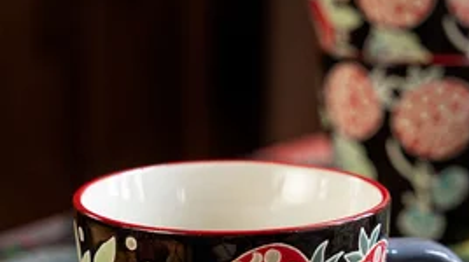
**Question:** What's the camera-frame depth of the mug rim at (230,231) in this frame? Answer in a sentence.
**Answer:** Measured from the camera, the mug rim at (230,231) is 556mm away.

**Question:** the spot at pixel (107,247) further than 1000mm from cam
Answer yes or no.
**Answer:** No

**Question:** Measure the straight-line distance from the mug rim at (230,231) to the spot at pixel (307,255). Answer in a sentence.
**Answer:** The vector from the mug rim at (230,231) to the spot at pixel (307,255) has a length of 22mm.

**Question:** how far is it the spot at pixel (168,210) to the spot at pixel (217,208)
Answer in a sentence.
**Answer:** Going straight from the spot at pixel (168,210) to the spot at pixel (217,208) covers 17mm.

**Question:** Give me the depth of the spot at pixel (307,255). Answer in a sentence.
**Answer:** The camera sees the spot at pixel (307,255) at a depth of 553mm.

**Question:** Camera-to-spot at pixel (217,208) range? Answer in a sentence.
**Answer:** The spot at pixel (217,208) appears at a camera distance of 649mm.

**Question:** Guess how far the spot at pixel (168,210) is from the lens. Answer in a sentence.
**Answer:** The range from the camera to the spot at pixel (168,210) is 641mm.

